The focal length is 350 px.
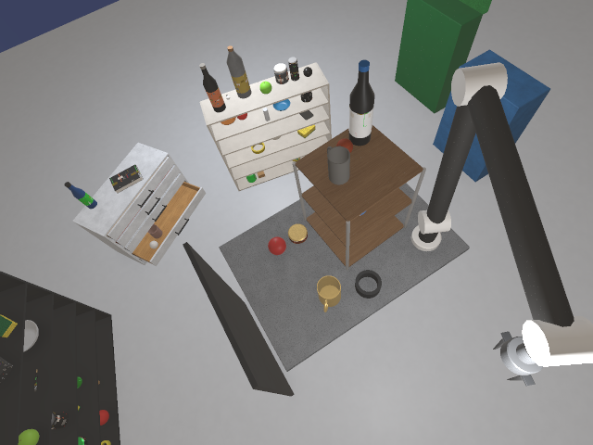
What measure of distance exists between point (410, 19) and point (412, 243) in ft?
6.194

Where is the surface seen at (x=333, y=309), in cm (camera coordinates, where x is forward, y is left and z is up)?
(136.2, -14.4, -34.2)

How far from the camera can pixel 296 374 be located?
2008mm

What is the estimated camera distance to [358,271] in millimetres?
1422

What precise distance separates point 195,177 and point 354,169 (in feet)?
6.302

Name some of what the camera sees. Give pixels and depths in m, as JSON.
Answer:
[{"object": "can", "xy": [297, 234], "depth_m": 1.496}, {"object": "bottle", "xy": [361, 108], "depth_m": 1.050}, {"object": "mug", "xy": [338, 170], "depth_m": 1.067}]

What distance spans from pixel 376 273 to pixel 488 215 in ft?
4.587

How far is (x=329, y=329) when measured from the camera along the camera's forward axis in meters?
1.327

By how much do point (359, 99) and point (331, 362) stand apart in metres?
1.539

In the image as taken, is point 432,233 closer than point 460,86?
No

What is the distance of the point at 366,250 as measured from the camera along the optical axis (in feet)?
4.762

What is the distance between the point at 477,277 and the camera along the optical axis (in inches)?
84.27

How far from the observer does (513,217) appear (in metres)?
0.738

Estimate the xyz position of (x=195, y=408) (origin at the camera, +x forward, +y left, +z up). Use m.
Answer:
(1.987, 0.579, -1.069)

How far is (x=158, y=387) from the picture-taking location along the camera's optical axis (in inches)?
81.33

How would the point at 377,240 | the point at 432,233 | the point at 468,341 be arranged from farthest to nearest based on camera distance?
1. the point at 468,341
2. the point at 377,240
3. the point at 432,233

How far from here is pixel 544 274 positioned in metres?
0.691

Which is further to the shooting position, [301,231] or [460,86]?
[301,231]
